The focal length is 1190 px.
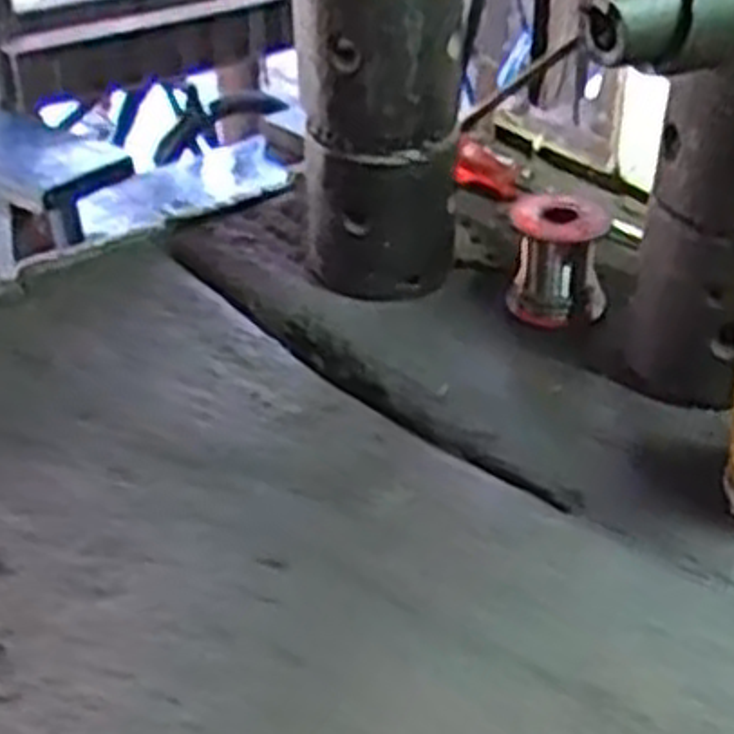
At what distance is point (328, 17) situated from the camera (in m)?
0.587

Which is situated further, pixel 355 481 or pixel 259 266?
pixel 259 266

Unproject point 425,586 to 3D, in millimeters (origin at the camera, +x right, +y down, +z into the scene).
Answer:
(24, 91, 489)

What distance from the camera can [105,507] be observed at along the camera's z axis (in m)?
0.529

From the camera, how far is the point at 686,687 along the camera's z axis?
42.9 centimetres

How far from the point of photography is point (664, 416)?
1.898ft

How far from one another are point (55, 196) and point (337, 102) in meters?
1.814

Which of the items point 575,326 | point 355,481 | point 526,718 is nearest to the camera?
point 526,718

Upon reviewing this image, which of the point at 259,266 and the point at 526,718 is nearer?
the point at 526,718

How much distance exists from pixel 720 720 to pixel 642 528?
118 mm

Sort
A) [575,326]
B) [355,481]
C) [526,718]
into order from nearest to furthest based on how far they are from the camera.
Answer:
[526,718] < [355,481] < [575,326]

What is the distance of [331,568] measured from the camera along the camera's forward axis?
0.504 metres

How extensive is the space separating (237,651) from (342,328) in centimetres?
23.8

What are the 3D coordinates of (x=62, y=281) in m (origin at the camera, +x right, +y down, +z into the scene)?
(-0.158, -0.042, 0.673)

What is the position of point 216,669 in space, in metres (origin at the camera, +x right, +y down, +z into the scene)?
(-0.057, 0.115, 0.452)

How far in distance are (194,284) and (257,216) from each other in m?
0.087

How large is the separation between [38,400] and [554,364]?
10.01 inches

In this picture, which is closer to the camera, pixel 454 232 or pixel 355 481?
pixel 355 481

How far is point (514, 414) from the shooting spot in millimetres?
591

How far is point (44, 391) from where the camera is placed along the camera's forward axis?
60.8 cm

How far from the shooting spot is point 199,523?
52.3 centimetres

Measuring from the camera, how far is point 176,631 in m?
0.470

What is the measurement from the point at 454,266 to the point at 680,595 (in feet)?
0.933
